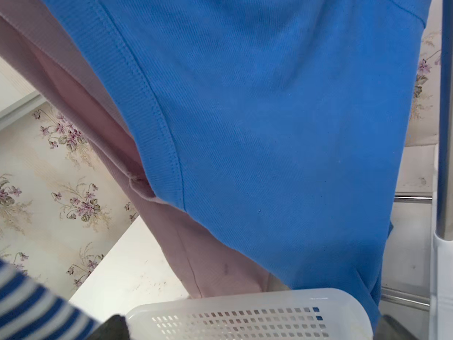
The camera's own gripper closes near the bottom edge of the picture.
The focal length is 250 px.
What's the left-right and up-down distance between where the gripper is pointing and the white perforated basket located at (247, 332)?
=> Left: 0.002 metres; down: 0.219 metres.
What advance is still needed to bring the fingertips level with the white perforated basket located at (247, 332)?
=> 0.152 metres.
